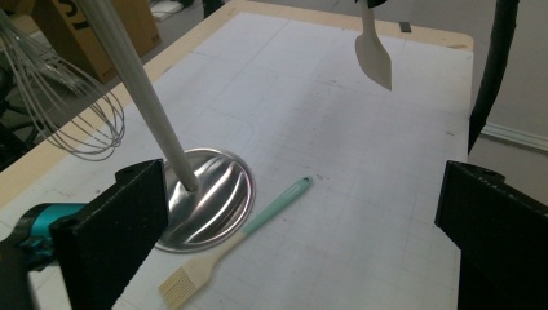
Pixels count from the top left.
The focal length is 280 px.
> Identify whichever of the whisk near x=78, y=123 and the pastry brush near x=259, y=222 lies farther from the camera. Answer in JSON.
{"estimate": "whisk"}
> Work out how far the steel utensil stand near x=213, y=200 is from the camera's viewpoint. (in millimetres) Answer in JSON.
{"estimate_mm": 328}
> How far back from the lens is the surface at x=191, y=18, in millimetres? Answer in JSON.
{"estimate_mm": 2023}
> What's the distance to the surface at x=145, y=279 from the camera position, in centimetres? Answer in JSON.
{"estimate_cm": 28.2}
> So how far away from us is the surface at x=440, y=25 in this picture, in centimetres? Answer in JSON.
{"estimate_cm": 176.9}
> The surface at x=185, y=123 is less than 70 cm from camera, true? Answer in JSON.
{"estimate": true}
